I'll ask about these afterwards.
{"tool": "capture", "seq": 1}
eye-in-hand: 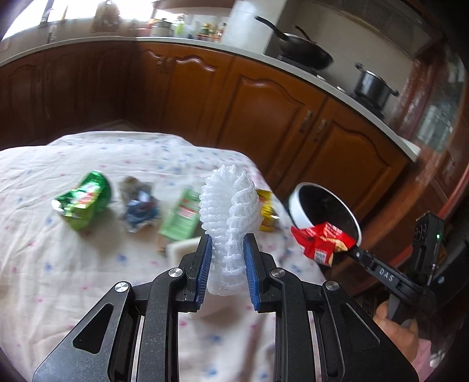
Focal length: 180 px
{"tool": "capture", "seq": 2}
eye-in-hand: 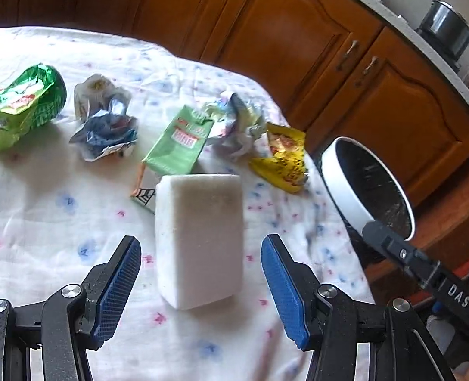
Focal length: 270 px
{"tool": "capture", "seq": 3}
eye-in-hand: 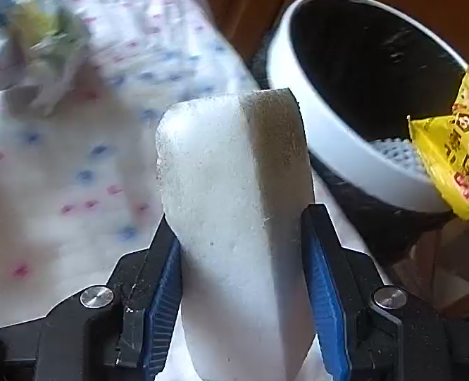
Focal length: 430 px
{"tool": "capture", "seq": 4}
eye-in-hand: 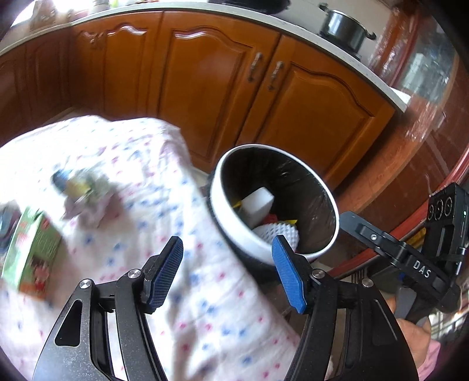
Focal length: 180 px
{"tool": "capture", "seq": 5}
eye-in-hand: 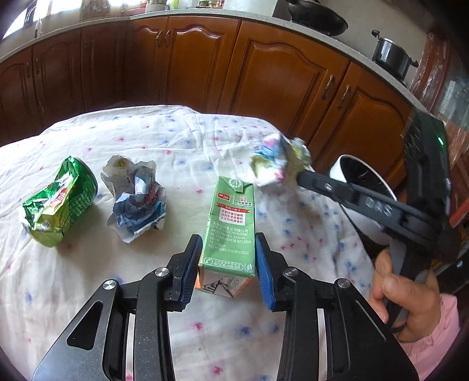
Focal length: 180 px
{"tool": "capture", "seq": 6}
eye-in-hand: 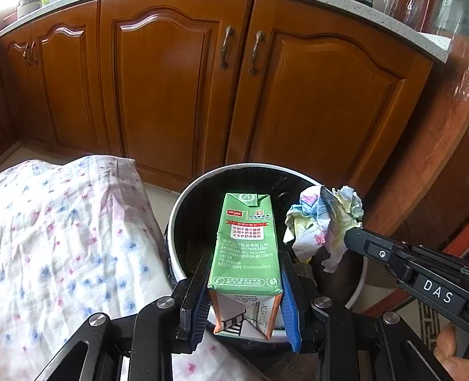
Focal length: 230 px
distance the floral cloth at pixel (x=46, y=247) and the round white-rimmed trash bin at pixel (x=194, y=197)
6.9 inches.
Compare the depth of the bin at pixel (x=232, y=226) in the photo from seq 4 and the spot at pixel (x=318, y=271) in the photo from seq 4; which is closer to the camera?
The spot at pixel (x=318, y=271) in the photo from seq 4.
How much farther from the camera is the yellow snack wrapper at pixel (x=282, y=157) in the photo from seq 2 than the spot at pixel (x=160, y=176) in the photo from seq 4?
1.5 inches.
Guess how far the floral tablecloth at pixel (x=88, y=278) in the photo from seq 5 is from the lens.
4.2 inches.
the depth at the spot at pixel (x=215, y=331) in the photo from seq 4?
5.1 inches.
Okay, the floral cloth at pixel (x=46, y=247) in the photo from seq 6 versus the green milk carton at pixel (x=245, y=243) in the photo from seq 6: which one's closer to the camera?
The green milk carton.
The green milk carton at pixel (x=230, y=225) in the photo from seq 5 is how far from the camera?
4.6 inches.
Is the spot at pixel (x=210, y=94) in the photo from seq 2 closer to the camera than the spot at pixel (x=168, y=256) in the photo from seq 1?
Nope.
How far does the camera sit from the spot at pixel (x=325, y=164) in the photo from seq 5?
27.3 inches.
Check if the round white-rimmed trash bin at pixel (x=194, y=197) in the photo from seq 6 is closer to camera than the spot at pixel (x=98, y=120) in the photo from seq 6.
Yep.
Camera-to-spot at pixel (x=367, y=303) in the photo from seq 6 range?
26.2 inches.
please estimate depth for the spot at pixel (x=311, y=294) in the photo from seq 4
2.6 inches.
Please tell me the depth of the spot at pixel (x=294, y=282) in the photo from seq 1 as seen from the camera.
2.6 inches.
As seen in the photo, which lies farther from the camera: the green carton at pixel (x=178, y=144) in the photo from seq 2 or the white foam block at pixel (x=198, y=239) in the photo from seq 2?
The green carton.
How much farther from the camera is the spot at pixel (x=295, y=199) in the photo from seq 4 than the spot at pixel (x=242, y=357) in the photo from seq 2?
7.0 inches.
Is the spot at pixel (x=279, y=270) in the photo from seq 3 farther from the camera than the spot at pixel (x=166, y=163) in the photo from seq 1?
Nope.
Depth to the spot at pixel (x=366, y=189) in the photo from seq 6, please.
24.9 inches.
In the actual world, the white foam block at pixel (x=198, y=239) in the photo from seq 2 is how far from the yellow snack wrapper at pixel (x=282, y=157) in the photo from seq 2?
5.9 inches.
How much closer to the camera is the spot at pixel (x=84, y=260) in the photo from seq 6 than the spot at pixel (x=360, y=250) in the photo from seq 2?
5.4 inches.
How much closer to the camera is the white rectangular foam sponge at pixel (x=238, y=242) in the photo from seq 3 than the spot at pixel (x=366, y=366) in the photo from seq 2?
4.0 inches.
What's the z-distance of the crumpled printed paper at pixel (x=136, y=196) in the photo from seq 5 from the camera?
5.1 inches.
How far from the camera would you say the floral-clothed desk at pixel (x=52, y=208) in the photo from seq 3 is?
7.4 inches.
